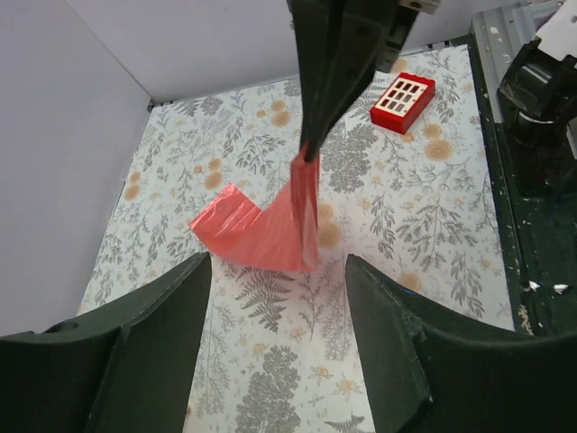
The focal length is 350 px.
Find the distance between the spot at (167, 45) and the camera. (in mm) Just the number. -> 768
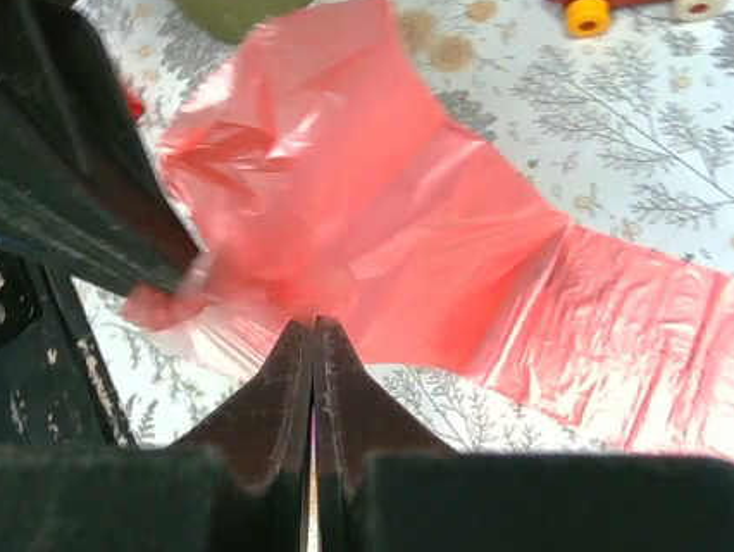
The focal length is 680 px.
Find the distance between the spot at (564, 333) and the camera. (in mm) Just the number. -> 412
